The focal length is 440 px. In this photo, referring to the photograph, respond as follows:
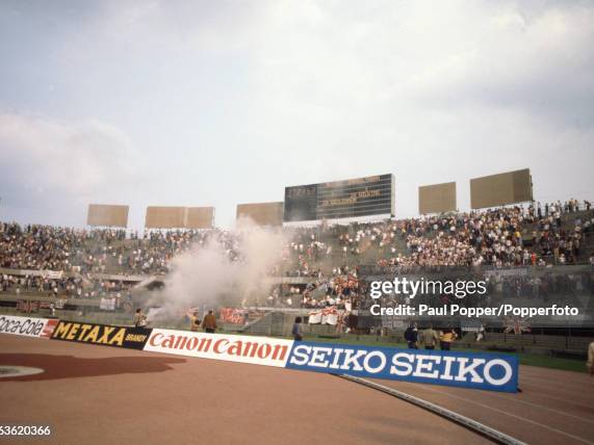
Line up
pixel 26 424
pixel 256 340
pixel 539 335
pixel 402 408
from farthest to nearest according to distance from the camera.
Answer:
pixel 539 335, pixel 256 340, pixel 402 408, pixel 26 424

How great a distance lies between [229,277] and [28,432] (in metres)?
36.0

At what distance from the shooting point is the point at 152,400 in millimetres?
9408

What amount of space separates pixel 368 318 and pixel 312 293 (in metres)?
8.42

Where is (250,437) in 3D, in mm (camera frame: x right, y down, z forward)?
(-745, 3421, 7080)

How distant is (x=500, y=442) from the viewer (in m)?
7.08

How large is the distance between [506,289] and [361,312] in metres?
8.56

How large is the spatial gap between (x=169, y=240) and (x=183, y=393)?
1703 inches

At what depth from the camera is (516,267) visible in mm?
22922

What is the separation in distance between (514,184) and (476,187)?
3.60 metres

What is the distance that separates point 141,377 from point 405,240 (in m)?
29.1

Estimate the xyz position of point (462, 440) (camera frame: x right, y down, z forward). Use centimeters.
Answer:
(270, 356, 723)

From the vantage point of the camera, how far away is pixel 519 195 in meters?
40.2

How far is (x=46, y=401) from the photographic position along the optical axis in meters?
8.74

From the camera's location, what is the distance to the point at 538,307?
70.5 feet

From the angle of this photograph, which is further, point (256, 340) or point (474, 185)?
point (474, 185)

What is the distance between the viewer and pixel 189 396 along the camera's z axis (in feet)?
33.0

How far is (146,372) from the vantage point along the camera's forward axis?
13318 millimetres

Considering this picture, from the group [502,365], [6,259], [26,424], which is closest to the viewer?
[26,424]

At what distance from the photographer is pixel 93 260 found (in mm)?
48779

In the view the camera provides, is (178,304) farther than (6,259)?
No

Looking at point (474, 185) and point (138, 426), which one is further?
point (474, 185)

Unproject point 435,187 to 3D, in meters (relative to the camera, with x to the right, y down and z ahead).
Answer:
(14.91, -3.75, 47.75)
